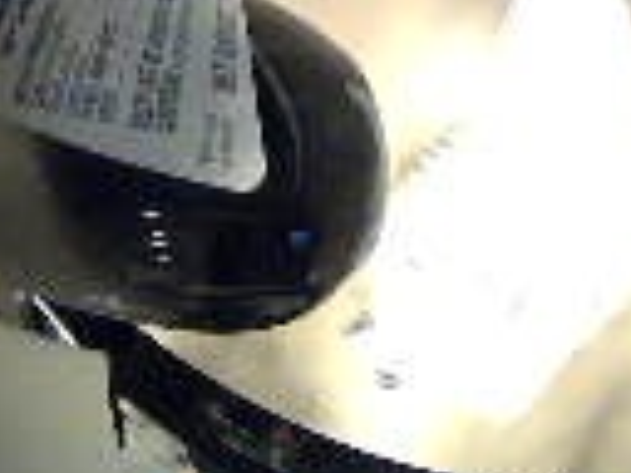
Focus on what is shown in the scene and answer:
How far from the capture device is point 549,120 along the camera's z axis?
0.249 metres

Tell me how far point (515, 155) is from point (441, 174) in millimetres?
63

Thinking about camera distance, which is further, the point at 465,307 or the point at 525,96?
the point at 465,307

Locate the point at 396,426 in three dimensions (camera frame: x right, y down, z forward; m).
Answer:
(0.066, 0.204, 0.398)

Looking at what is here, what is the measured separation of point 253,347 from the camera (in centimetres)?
46.5

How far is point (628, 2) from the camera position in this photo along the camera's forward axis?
0.655ft

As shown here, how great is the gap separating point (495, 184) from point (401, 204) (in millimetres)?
79

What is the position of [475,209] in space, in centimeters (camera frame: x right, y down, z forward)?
(12.5, -1.7, 28.5)

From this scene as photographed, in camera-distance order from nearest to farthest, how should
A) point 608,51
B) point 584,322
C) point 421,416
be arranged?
point 608,51
point 584,322
point 421,416

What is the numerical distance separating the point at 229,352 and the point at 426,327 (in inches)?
10.45

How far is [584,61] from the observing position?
0.738 ft

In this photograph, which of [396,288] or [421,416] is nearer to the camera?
[396,288]

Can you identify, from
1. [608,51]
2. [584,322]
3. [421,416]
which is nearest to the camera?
[608,51]

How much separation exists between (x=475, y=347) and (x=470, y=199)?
129mm

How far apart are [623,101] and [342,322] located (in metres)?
0.341

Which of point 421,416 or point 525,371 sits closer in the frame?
point 525,371

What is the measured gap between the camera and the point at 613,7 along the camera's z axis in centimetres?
19.9

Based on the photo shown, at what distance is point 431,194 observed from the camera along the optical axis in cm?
29.5

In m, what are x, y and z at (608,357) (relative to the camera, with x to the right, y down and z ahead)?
(0.247, 0.137, 0.283)

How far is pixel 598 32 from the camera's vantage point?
8.33 inches

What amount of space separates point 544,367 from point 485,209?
0.497 ft

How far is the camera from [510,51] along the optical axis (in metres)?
0.254

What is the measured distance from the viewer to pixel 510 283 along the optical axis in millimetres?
286
